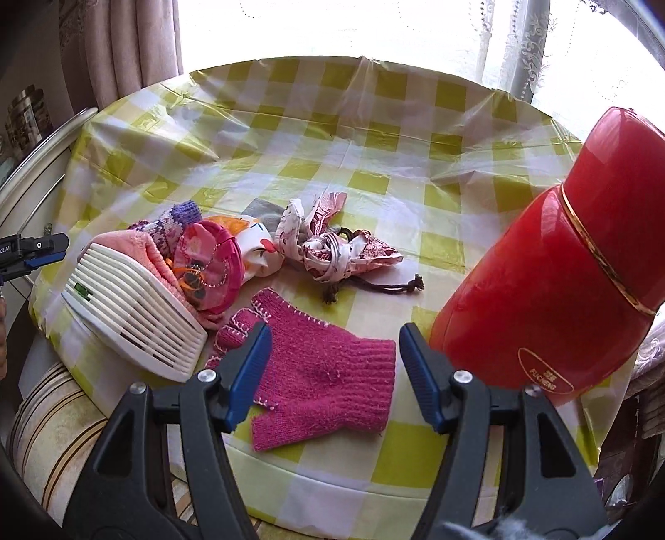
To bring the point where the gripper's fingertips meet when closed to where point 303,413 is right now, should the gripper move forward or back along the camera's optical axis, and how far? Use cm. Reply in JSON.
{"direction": "forward", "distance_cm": 3.5}

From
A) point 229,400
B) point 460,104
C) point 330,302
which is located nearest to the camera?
point 229,400

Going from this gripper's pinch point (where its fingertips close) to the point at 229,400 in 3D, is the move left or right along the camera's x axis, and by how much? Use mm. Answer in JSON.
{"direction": "left", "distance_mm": 35}

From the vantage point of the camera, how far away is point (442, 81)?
1.165 ft

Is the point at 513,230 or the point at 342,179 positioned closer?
the point at 513,230

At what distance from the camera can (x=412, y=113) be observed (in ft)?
1.284

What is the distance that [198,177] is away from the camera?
1.254 feet

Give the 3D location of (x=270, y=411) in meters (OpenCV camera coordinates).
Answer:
(-0.050, 0.117, 0.166)

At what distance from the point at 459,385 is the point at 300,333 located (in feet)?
0.528

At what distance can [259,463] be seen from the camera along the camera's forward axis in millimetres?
143

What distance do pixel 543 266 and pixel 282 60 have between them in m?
0.546

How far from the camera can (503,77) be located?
325 mm

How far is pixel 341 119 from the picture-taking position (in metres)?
0.418

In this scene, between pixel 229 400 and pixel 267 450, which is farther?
pixel 267 450

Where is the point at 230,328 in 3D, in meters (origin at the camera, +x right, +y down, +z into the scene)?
(-0.089, 0.059, 0.196)

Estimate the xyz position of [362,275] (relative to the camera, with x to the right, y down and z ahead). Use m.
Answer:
(0.026, 0.017, 0.258)

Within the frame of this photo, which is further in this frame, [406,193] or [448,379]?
[406,193]

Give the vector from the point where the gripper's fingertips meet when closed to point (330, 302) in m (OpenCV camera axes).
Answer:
(-0.006, 0.004, 0.101)

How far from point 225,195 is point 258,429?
1.030ft

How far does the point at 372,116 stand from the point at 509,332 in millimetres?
422

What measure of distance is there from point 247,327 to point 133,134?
16.44 inches

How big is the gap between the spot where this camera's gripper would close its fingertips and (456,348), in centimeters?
8.6

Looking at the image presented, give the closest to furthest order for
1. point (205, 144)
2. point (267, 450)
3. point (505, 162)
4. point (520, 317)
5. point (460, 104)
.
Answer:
point (520, 317), point (267, 450), point (505, 162), point (460, 104), point (205, 144)

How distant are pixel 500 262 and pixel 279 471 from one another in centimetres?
20.9

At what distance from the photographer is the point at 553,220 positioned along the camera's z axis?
0.290 feet

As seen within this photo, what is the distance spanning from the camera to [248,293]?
24.0cm

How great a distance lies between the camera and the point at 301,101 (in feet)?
1.380
